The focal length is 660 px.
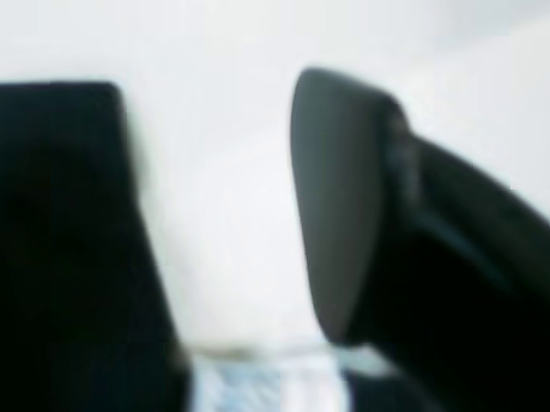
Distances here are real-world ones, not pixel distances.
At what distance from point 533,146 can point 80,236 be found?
119mm

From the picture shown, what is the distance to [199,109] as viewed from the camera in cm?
14.9

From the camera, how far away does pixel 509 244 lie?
75 mm

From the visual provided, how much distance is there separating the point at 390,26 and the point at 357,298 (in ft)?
0.330

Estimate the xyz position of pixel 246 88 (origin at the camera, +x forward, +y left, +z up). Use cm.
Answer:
(15.3, 0.7, 2.7)

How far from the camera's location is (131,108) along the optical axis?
14.2 centimetres

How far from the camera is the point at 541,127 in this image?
18.6cm

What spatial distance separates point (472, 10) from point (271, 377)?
0.105 meters

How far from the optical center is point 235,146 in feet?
0.499

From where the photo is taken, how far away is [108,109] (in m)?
0.138

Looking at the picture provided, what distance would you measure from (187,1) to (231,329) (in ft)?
0.247

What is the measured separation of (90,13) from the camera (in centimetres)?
13.9

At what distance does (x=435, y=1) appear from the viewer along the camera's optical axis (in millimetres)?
175

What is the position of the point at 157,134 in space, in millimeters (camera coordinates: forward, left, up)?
(145, 26, 16)

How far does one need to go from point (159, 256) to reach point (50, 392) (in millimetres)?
37

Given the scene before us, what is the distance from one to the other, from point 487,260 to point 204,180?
84 millimetres

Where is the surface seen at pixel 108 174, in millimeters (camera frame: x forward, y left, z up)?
(137, 36, 7)

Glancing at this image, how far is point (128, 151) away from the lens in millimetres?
141
